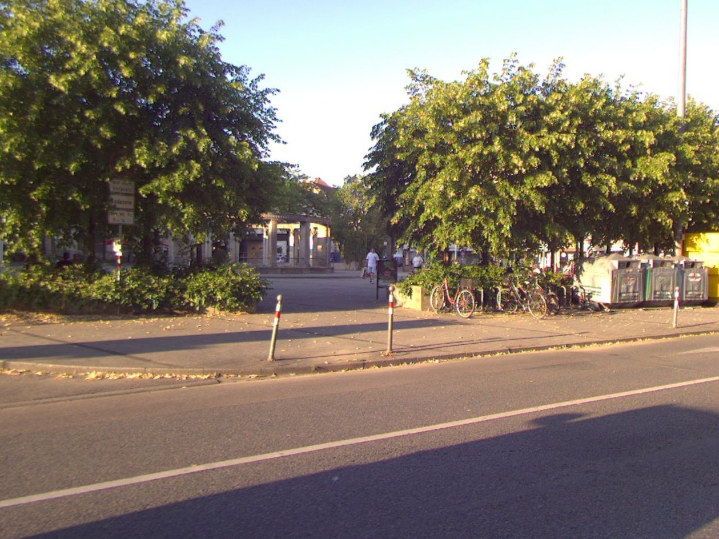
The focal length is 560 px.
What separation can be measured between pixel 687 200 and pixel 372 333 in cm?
1450

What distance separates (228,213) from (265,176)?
1496mm

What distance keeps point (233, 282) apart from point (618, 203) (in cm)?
1224

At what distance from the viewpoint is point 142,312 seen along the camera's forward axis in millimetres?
13305

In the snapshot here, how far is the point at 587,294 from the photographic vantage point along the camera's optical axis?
55.2 feet

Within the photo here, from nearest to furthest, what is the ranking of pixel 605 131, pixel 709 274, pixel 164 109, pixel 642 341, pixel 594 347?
pixel 594 347
pixel 642 341
pixel 164 109
pixel 605 131
pixel 709 274

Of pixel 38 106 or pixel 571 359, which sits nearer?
pixel 571 359

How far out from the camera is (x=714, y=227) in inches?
790

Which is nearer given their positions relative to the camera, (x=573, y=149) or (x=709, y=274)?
(x=573, y=149)

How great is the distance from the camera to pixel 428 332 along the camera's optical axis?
36.3 feet

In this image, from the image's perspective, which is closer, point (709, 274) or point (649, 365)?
point (649, 365)

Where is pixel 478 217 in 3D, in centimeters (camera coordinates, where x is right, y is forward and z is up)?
(320, 1500, 134)

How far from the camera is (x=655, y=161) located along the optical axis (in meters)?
17.0

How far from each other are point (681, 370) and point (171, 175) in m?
10.6

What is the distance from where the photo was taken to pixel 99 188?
13.0m

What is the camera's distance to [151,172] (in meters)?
13.3

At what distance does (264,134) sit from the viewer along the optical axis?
15159 millimetres

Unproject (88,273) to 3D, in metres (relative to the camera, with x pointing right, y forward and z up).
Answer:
(-6.58, 13.90, -0.08)

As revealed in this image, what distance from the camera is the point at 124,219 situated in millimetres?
13423

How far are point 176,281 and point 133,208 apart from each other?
209cm

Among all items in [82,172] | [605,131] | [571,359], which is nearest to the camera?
[571,359]

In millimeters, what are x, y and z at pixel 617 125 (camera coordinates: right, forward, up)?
(8130, 17340, 4358)

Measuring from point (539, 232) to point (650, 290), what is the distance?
384 cm
